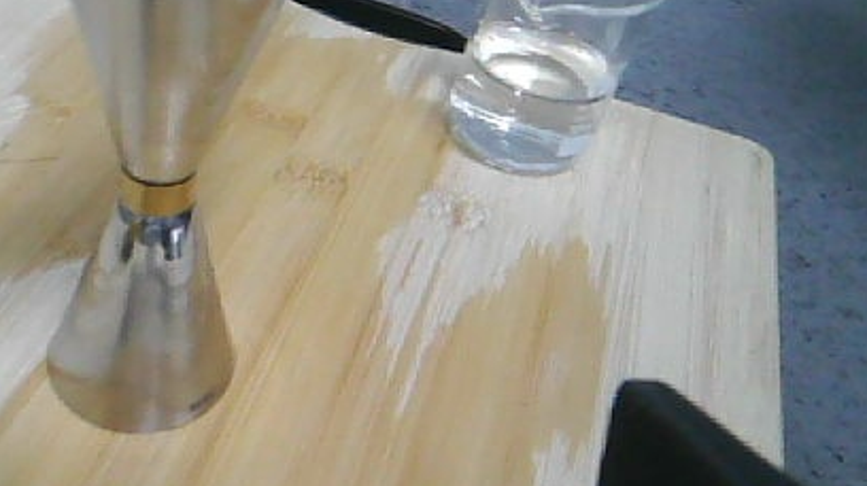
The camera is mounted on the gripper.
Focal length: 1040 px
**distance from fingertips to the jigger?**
76 millimetres

